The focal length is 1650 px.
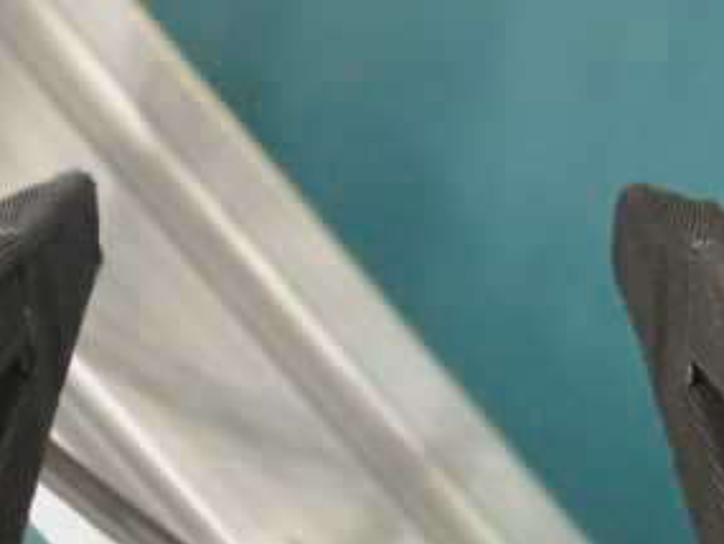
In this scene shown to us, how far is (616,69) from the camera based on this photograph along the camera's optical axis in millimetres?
291

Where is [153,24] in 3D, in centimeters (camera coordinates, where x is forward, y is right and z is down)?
(24.7, -3.1, -3.7)

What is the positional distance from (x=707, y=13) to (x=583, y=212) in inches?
1.70

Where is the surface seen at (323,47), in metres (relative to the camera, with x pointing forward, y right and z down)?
(0.280, -0.006, -0.038)

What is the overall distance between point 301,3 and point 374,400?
0.07 meters

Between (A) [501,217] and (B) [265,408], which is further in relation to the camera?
(A) [501,217]

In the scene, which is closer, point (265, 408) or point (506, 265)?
point (265, 408)

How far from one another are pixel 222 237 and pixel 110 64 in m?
0.03

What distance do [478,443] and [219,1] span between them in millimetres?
86

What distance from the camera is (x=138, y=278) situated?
0.820 feet

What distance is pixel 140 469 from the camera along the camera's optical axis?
249mm

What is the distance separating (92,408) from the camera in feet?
0.81

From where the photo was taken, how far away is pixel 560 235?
0.29 meters

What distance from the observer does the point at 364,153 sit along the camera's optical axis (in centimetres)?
28.1

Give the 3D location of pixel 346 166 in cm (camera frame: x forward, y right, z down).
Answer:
(28.1, -0.3, -1.8)

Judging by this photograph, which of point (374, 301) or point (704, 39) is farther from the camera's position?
point (704, 39)

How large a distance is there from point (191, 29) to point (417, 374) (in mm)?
71

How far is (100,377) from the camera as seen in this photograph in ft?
0.81

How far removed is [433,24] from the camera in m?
0.28

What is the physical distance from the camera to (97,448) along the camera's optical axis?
0.810 ft

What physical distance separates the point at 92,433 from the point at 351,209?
62 mm
